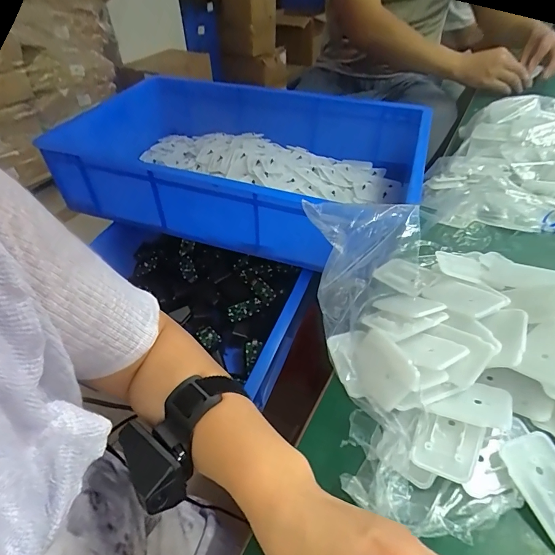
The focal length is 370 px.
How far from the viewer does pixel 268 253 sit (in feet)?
2.032

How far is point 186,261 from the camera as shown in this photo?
29.25 inches

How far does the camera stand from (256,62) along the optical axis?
2005 mm

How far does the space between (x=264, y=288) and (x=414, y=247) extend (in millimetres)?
317

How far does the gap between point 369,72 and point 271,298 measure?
1.766 feet

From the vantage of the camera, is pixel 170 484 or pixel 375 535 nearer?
pixel 375 535

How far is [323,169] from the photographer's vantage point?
0.731 meters

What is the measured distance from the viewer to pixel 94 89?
1.567 meters

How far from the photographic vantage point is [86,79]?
1.527 m

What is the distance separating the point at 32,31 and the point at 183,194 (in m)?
1.300

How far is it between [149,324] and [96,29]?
1678 millimetres

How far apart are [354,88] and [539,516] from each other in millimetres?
896

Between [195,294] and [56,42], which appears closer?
[195,294]

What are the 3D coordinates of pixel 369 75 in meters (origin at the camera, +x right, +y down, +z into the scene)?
(0.195, -0.428, 0.796)

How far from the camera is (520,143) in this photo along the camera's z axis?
485 mm

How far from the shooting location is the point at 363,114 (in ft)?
2.247

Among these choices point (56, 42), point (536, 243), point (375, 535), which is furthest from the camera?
point (56, 42)

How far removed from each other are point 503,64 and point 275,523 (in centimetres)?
75.0

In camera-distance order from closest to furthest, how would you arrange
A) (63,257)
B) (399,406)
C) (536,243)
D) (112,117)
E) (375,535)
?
(375,535), (63,257), (399,406), (536,243), (112,117)

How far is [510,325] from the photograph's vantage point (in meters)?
0.322

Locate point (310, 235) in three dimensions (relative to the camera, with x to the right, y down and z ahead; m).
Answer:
(0.049, -0.063, 0.560)

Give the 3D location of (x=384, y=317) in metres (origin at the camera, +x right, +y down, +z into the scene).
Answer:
(0.103, 0.038, 0.361)
